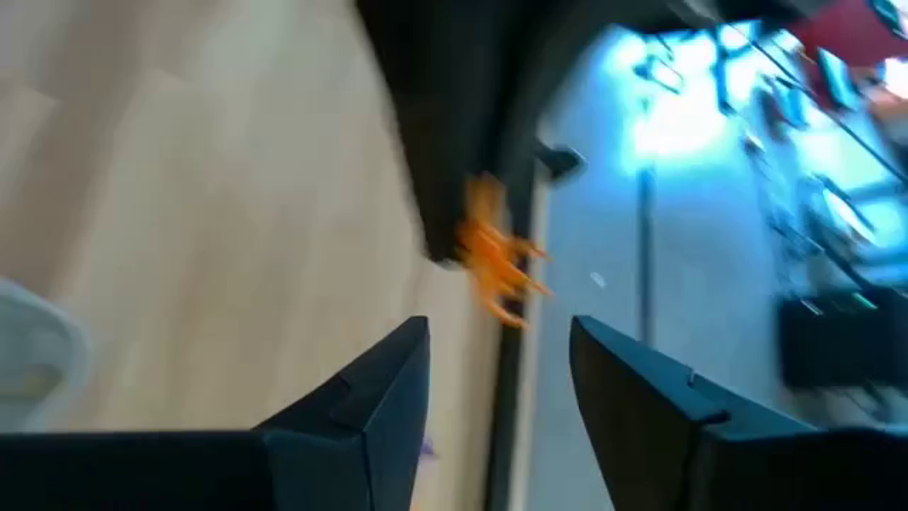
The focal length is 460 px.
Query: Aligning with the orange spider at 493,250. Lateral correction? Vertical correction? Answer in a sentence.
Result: The horizontal and vertical correction to target the orange spider at 493,250 is 0.3 cm to the left and 1.6 cm up.
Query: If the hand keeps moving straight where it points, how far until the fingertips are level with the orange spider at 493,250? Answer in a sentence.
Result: Depth-wise, along the approach, the orange spider at 493,250 lies in front of the fingers by 1.3 cm.
